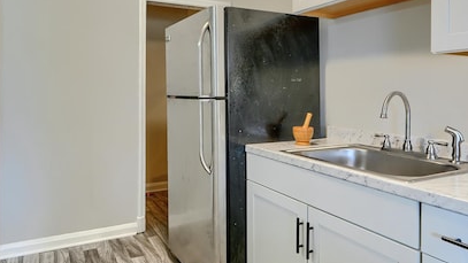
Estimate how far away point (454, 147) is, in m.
1.420
